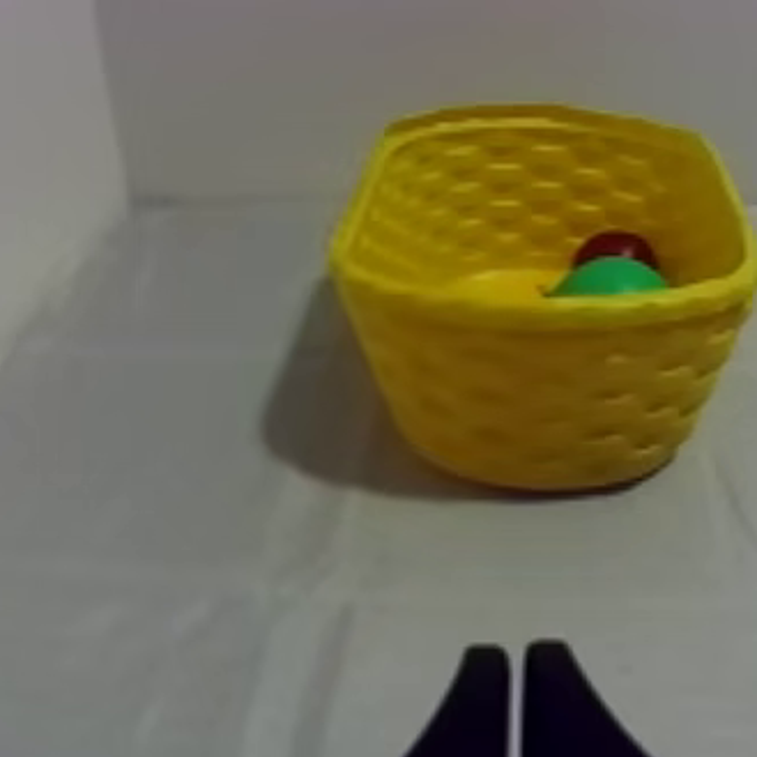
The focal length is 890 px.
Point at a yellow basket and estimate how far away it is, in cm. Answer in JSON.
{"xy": [546, 390], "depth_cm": 34.9}
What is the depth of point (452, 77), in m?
0.61
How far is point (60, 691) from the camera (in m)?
0.32
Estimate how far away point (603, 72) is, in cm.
59.9
